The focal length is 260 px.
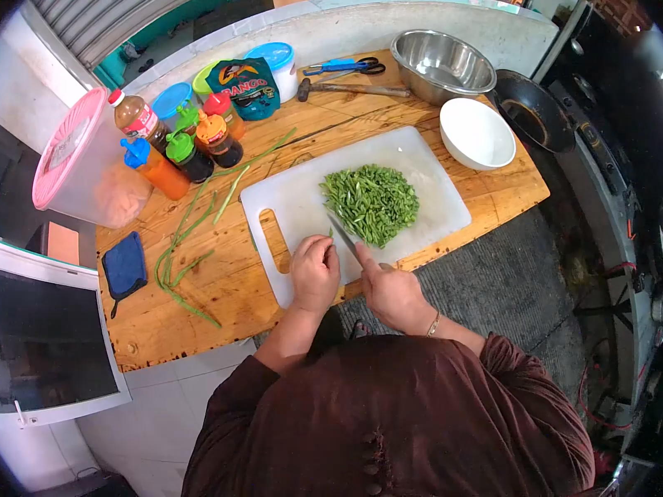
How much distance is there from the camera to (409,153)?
18.92 inches

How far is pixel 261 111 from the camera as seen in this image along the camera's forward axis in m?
0.517

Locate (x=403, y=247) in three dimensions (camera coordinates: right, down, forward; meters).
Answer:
(0.129, -0.001, 0.444)

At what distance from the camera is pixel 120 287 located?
0.440 metres

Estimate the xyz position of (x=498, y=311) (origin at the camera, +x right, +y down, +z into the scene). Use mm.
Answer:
(946, 364, 1195)

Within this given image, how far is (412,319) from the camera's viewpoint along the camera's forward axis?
1.086 feet

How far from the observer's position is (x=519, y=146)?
19.09 inches

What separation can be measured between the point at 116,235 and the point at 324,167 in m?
0.555

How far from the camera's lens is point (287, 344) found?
0.362 m

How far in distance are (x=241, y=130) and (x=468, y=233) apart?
0.536 meters

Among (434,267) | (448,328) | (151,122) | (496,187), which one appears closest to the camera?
(448,328)

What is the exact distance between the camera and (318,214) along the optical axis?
18.21 inches

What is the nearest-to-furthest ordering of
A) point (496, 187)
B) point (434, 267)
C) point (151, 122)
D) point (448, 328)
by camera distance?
point (448, 328)
point (151, 122)
point (496, 187)
point (434, 267)

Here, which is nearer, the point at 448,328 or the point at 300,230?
the point at 448,328

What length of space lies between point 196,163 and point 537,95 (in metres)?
1.450

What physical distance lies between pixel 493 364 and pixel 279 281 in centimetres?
37.0

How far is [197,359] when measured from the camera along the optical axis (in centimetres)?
109.2

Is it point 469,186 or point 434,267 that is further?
point 434,267

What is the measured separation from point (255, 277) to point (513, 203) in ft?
1.868

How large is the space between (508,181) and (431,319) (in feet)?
1.281

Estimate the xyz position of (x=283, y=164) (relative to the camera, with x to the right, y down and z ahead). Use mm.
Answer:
(-101, -174, 505)

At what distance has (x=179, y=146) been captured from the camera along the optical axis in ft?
1.292

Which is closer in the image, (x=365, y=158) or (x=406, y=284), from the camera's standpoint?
(x=406, y=284)
